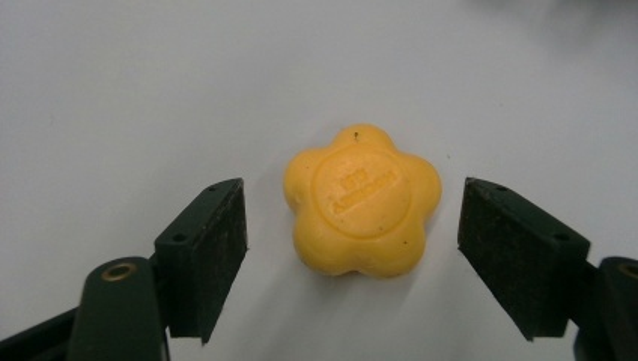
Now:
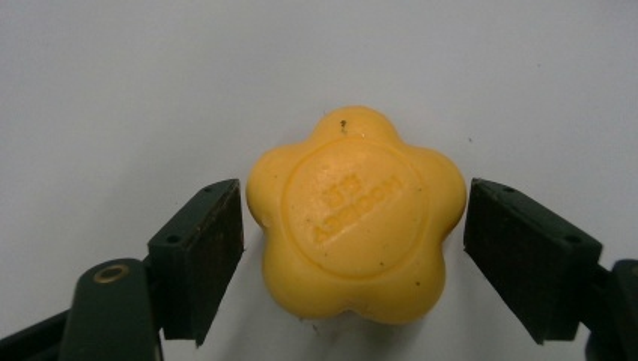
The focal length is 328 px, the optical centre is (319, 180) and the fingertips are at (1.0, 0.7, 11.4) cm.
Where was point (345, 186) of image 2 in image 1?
[356, 176]
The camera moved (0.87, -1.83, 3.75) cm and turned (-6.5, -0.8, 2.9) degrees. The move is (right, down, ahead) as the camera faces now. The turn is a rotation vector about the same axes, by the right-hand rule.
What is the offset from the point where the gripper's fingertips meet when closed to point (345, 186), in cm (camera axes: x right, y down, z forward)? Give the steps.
In image 1: (356, 176)
Lens distortion: small
Corrected for the turn = (356, 176) rotated by (6.5, 0.8, -2.9) degrees = (360, 137)
Shift in y = 137 − 186 = -49 px
Pixels from centre = 137 − 180 = -43 px
Depth = (focal length × move down − pixels from centre × move ahead) ÷ shift = (328 × (-1.83) − (-43) × 3.75) ÷ (-49) = (-600.24 − (-161.25)) ÷ (-49) = -438.99 ÷ (-49) = 9.0 cm
Right of the camera = (x − centre x) × depth ÷ focal length = (345 − 319) × 9.0 ÷ 328 = 0.7 cm
Down from the camera = (y − centre y) × depth ÷ focal length = (186 − 180) × 9.0 ÷ 328 = 0.2 cm
Offset = (right, down, depth) − fingertips = (0.7, 0.2, 9.0) − (1.0, 0.7, 11.4) = (-0.3, -0.5, -2.4) cm
Between the fingers? maybe
